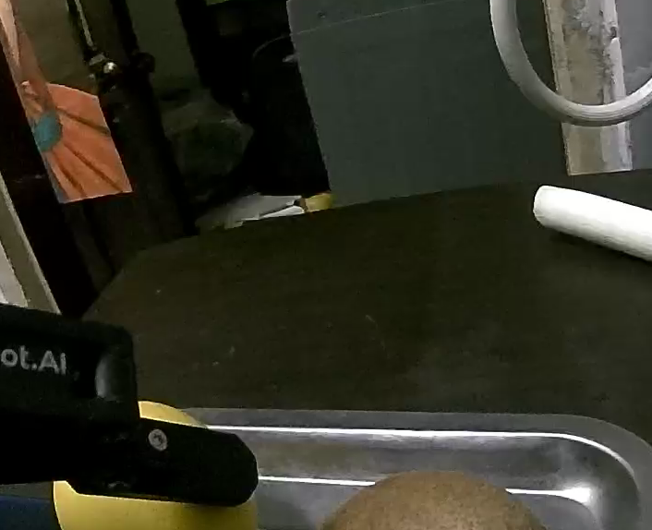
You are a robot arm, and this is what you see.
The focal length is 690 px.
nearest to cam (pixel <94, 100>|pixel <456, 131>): Pixel <456, 131>.
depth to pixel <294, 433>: 230 mm.
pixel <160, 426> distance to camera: 146 mm.
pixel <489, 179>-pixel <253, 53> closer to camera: Pixel <489, 179>.
